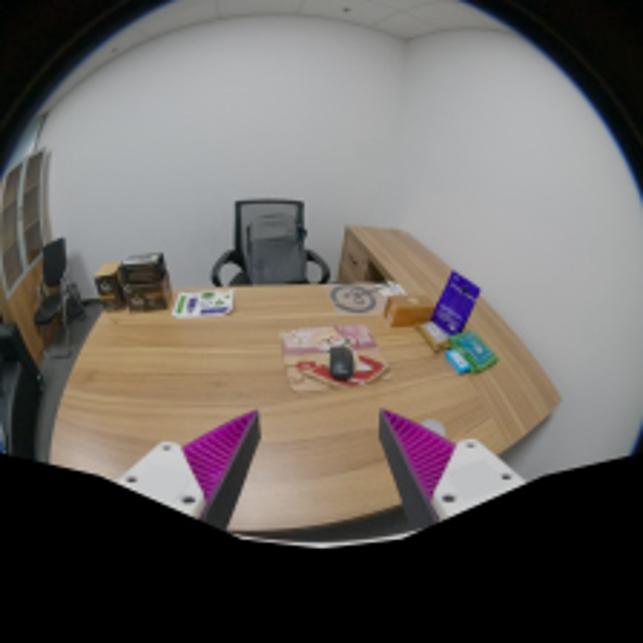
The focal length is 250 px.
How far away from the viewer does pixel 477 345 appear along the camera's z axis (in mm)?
701

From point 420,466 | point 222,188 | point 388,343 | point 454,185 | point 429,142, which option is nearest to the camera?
point 420,466

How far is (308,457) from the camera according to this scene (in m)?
0.419

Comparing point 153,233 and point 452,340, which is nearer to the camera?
point 452,340

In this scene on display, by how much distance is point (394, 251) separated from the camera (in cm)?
130.6

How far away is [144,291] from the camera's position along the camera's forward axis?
2.036 ft

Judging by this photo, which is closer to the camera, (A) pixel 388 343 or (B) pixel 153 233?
(A) pixel 388 343

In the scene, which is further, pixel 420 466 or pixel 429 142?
pixel 429 142

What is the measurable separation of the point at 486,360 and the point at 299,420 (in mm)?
593

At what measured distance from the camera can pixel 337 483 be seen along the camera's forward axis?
0.383 metres

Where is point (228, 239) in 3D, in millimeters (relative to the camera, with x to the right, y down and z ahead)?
(-710, -610, 1743)

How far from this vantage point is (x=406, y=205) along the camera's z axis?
1634 millimetres

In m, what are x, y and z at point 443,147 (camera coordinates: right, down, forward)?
(0.745, -1.058, 1.124)

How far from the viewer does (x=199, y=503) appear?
0.060 meters

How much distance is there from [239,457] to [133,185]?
203.8 cm

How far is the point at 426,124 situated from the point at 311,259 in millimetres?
1264

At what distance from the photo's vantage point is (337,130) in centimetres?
139.9

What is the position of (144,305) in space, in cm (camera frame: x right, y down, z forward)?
(-55.9, -4.6, 64.7)

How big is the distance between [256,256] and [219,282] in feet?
0.813

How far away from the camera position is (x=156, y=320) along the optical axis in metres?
0.644

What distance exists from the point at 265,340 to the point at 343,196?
150.3cm

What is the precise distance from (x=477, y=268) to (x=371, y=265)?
1.892 ft

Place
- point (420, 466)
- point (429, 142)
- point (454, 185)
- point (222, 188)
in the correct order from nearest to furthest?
point (420, 466), point (454, 185), point (429, 142), point (222, 188)
